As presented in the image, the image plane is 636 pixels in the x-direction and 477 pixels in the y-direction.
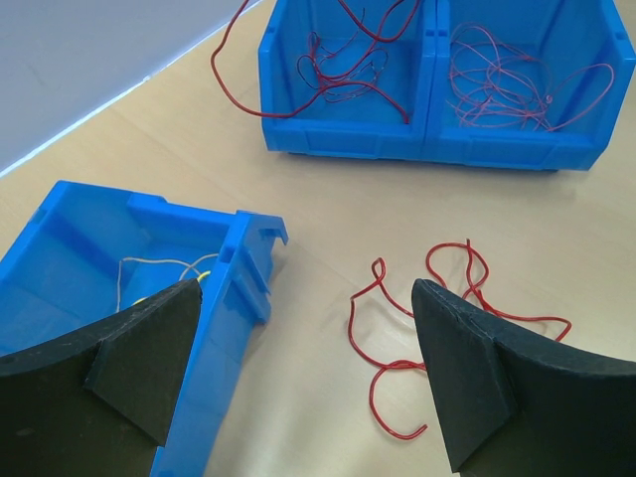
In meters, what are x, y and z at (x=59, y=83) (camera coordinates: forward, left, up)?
(0.443, 0.301, 0.184)

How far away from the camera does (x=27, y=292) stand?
261mm

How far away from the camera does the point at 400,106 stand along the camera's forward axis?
44.0 centimetres

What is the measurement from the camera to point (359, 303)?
0.33 m

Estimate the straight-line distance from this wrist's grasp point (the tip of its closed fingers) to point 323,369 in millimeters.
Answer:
176

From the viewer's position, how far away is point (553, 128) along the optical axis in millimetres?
385

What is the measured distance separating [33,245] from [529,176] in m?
0.42

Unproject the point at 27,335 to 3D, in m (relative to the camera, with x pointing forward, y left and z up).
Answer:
(0.265, 0.202, -0.063)

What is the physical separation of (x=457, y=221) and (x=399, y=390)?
164mm

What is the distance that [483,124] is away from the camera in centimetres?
41.6

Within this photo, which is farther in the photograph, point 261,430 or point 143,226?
point 143,226

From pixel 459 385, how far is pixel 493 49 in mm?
501

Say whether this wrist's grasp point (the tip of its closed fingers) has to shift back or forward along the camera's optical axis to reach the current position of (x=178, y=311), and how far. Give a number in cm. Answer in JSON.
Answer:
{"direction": "back", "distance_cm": 2.1}

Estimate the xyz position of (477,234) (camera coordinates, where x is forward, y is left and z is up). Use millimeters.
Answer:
(353, -143, 9)

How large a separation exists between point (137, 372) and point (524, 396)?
90 mm

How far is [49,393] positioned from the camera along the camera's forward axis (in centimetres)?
6.8

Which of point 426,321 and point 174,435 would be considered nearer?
point 426,321

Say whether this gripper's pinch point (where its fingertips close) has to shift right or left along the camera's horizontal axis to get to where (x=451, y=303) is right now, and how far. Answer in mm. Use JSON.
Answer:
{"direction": "right", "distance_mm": 44}

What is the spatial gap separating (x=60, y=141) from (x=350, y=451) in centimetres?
47.0

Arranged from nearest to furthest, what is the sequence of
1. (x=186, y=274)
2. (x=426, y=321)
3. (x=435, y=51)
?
(x=426, y=321), (x=435, y=51), (x=186, y=274)

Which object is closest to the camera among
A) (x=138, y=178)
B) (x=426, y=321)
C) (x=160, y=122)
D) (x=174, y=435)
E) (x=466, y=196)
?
(x=426, y=321)

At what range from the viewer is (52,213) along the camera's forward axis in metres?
0.27

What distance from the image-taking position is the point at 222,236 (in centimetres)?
33.1

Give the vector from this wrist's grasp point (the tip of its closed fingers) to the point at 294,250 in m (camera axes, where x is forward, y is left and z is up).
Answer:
(0.211, 0.018, 0.010)

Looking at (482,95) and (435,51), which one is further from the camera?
(482,95)

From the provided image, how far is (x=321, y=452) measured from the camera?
27.5 centimetres

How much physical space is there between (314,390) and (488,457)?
225 mm
